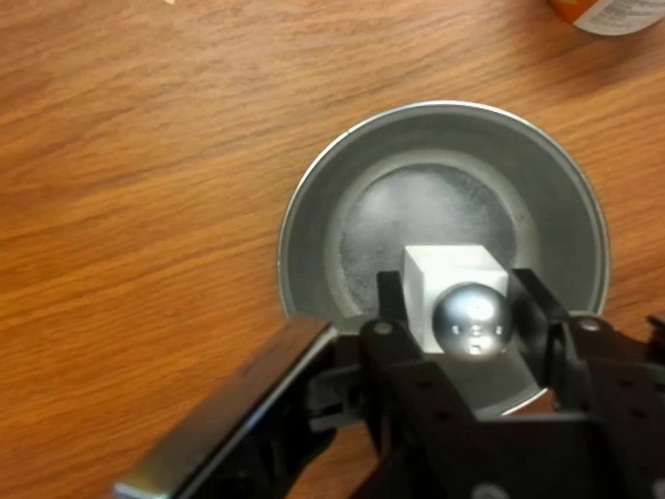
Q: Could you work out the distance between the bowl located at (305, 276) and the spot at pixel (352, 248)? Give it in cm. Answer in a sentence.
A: The segment joining the bowl located at (305, 276) and the spot at pixel (352, 248) has a length of 3.2 centimetres.
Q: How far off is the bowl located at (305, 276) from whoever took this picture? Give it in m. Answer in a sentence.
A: The camera sees the bowl located at (305, 276) at a depth of 0.197 metres.
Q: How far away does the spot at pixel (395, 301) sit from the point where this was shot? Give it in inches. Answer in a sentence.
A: The spot at pixel (395, 301) is at a depth of 5.5 inches.
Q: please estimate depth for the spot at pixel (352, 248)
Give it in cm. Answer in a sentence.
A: The estimated depth of the spot at pixel (352, 248) from the camera is 22.0 centimetres.
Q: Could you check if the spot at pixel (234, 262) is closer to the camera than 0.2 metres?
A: Nope
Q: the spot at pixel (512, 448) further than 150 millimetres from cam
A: Nope
